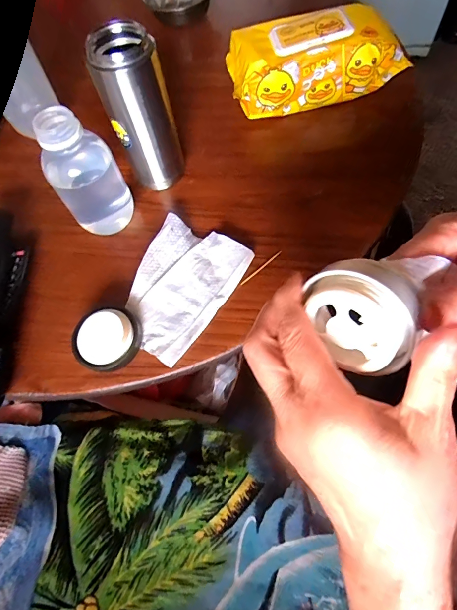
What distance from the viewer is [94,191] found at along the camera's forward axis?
1.230 ft

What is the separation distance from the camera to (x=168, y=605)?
481mm

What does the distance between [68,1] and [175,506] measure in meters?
0.927

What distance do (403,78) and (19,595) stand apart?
85.5cm

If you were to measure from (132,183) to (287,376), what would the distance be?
1.175 ft

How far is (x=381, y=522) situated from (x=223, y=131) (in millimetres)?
462

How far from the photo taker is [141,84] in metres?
0.339

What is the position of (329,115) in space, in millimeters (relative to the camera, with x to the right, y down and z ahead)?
(138, -258, 481)

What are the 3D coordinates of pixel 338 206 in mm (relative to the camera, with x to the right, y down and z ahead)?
(125, -111, 398)

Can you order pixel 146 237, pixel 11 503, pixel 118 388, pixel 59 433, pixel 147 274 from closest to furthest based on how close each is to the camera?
pixel 118 388 < pixel 147 274 < pixel 146 237 < pixel 11 503 < pixel 59 433

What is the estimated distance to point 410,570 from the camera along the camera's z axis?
0.167m

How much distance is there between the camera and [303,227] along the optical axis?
38.9 cm

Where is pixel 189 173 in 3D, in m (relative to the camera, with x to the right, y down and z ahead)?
(-0.050, -0.166, 0.445)

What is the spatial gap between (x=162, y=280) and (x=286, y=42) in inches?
13.18

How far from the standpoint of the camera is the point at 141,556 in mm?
509

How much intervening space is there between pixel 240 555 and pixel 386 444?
453 mm

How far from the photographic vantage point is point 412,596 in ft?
0.545

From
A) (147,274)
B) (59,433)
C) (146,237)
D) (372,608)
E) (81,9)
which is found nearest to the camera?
(372,608)

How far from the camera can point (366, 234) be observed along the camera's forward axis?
378 mm

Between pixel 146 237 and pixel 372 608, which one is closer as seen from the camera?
pixel 372 608

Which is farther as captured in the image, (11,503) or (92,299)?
(11,503)

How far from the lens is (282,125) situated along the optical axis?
1.543 ft
